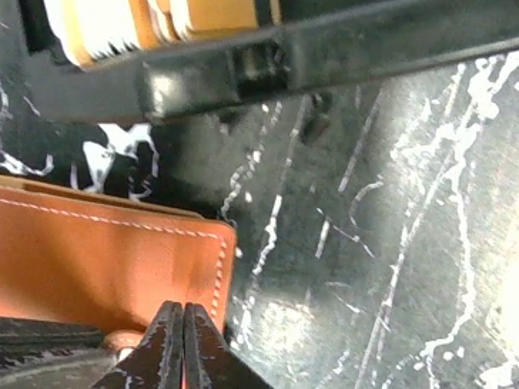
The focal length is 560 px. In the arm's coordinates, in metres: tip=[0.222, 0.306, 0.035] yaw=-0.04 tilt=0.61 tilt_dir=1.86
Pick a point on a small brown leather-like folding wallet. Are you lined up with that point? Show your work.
Small brown leather-like folding wallet: pixel (63, 255)
Spot straight below the gripper: (184, 321)
Offset right in the image ≈ -0.037 m
Offset up in the image ≈ 0.014 m
Image right, in the arm's axes = (cos(yaw), sin(yaw)) = (cos(-0.04), sin(-0.04)) = (0.999, -0.040)
Image up, in the arm's axes = (-sin(yaw), cos(yaw)) = (0.040, 0.999)
Move = offset right * image right + offset up * image up = -0.037 * (0.999, -0.040) + 0.014 * (0.040, 0.999) = (-0.036, 0.015) m
Target = tip + move = (0.222, 0.306) + (-0.036, 0.015) = (0.186, 0.321) m
Length of the move = sqrt((-0.036)^2 + 0.015^2) = 0.039 m
Lined up (within 0.02 m)? 0.039 >= 0.02, so no
